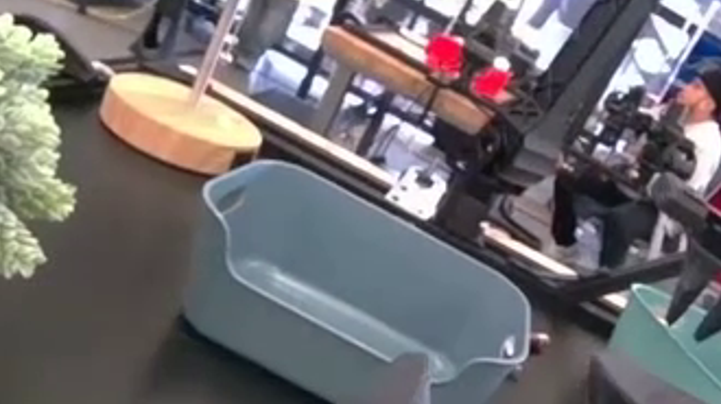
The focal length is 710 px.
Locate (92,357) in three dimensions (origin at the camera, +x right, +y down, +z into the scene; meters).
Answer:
(-0.126, 0.074, 0.347)

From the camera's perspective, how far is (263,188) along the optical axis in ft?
1.58

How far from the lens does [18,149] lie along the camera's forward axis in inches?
10.91

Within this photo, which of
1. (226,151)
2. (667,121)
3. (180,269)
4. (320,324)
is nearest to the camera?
(320,324)

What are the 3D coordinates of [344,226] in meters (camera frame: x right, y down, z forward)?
(-0.010, 0.017, 0.484)

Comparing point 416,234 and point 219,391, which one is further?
point 416,234

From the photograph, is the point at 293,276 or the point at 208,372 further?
the point at 293,276

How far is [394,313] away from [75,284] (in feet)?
0.65

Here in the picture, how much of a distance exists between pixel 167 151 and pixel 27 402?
0.31 metres

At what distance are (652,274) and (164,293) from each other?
18.46 inches

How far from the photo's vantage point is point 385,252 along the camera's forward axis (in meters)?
0.48

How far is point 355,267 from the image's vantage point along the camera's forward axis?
486 millimetres

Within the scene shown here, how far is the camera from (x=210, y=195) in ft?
1.28

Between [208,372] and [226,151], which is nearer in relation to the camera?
[208,372]

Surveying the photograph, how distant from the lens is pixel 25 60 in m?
0.30

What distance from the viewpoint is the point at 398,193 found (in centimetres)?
74.2

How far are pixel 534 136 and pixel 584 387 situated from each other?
0.26 metres

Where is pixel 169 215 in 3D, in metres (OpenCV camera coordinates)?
(-0.132, 0.011, 0.516)

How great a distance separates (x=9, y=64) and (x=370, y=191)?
0.45m

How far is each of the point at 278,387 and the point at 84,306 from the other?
0.11 meters

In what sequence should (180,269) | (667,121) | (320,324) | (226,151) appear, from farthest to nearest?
(667,121)
(226,151)
(180,269)
(320,324)

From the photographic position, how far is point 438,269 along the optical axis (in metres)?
0.47

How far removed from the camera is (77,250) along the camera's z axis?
42.7cm
